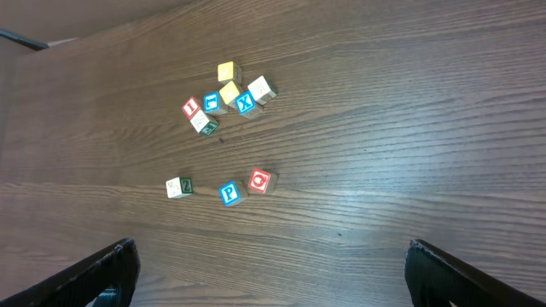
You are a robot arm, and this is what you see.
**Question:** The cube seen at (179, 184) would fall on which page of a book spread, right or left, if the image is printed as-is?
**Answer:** Left

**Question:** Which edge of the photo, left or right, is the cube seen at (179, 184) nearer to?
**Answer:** Left

